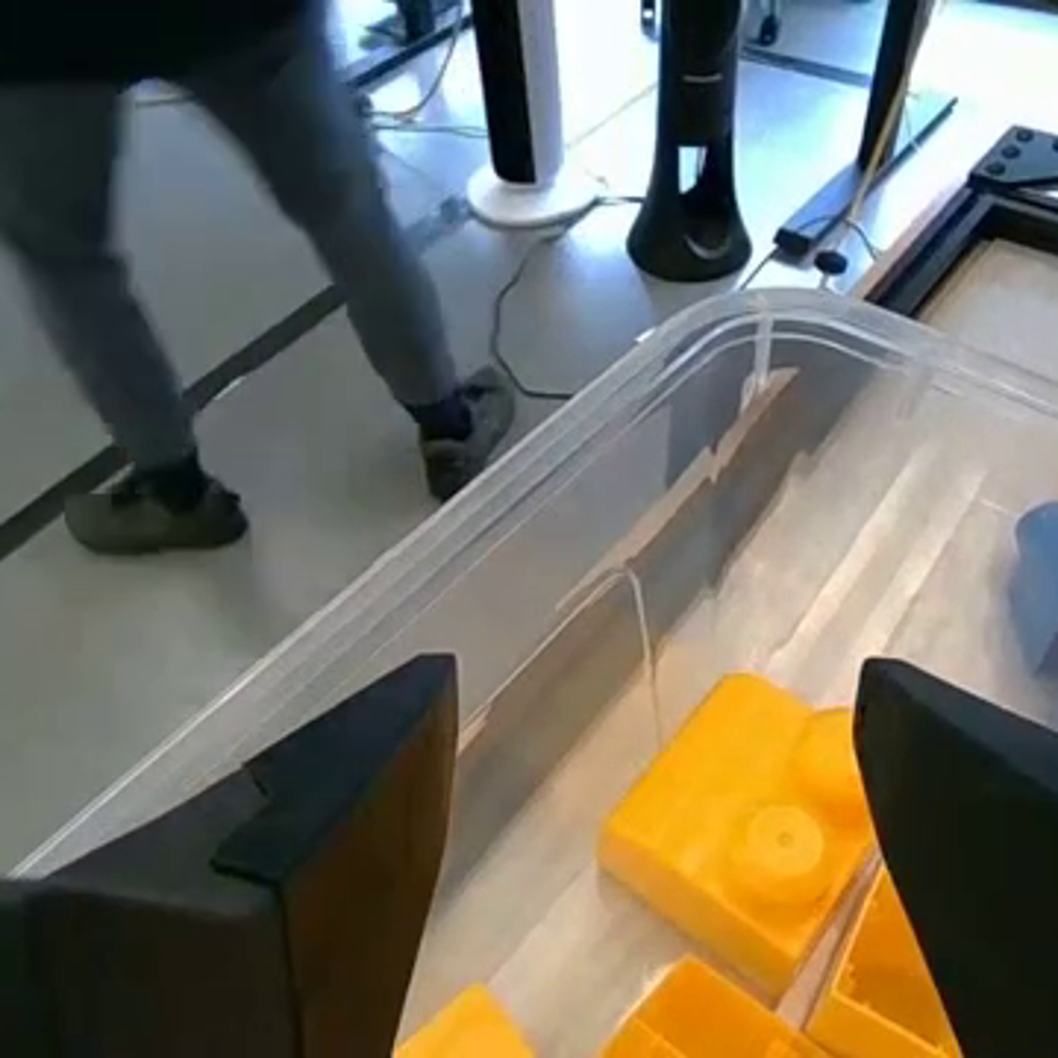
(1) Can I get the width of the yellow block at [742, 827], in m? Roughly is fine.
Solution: 0.06 metres
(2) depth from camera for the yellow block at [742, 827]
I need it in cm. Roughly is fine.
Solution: 24 centimetres
